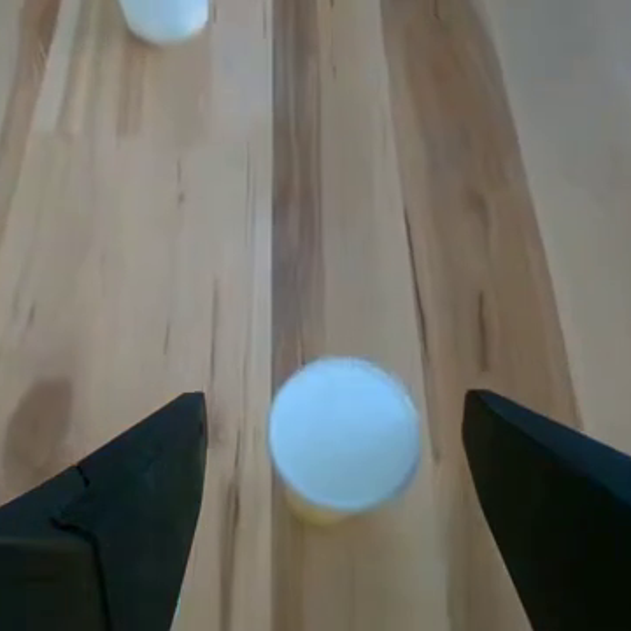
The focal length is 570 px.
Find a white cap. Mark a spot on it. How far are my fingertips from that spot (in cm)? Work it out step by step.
Where the fingertips would meet: pixel (345, 412), depth: about 10.9 cm
White cap: pixel (344, 437), depth: about 9.7 cm
Forward = object depth - fingertip depth = 9.7 - 10.9 = -1.2 cm
Right of the fingertips: about -0.1 cm
Down from the fingertips: about 0.2 cm
Total distance = sqrt(forward^2 + right^2 + down^2) = sqrt((-1.2)^2 + (-0.1)^2 + 0.2^2) = 1.2 cm
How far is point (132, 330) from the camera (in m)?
0.172
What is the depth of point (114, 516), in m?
0.063
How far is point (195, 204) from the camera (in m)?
0.191
